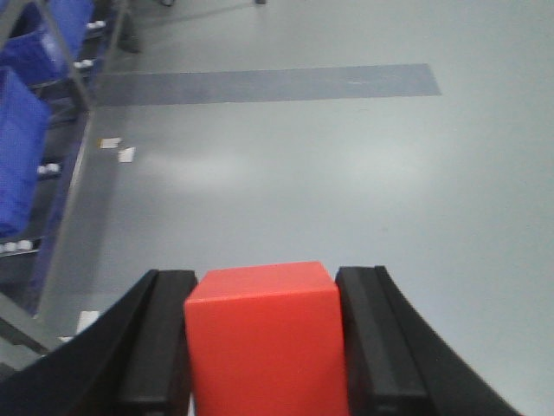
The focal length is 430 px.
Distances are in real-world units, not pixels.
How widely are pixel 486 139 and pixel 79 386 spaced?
1.629 metres

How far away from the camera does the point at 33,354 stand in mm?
891

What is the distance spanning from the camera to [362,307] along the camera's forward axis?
0.100m

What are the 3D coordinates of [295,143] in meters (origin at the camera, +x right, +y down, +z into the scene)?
(0.097, -0.158, 1.499)

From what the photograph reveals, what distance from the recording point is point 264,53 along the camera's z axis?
1805mm

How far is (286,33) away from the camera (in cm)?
188.4

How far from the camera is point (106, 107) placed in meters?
1.630

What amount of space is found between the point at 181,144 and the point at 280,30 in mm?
759

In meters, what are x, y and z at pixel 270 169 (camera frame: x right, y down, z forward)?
(0.009, -0.063, 1.431)

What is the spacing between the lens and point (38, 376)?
0.071 metres

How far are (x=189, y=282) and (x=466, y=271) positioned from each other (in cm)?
124.6

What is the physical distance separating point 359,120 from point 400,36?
54.4 centimetres

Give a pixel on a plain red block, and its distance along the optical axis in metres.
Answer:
[264, 333], 0.101 metres

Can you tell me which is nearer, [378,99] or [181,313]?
[181,313]

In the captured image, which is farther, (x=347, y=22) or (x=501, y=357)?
(x=347, y=22)

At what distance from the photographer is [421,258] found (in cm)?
122.7

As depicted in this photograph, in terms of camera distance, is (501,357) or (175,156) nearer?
(501,357)

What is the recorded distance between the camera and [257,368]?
0.333ft
